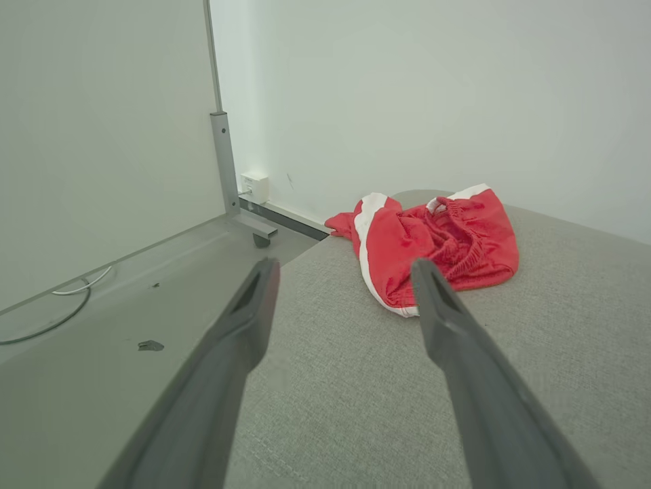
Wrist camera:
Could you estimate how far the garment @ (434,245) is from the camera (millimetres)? 324 millimetres
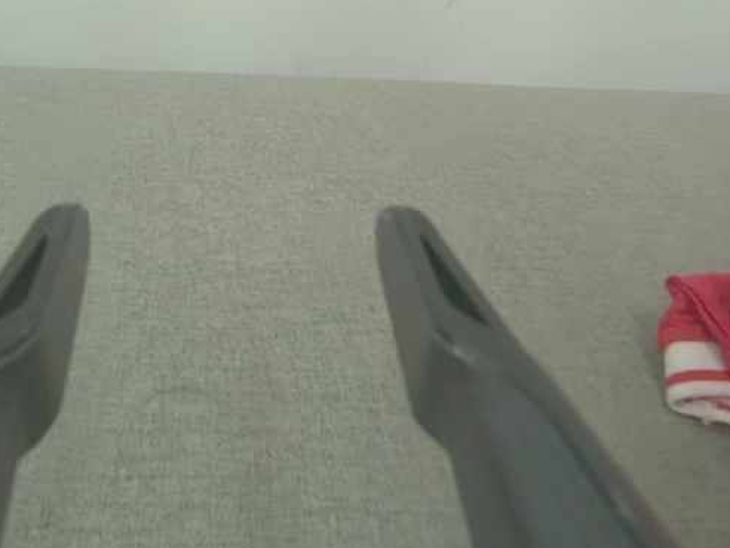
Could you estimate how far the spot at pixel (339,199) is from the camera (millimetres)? 294 millimetres
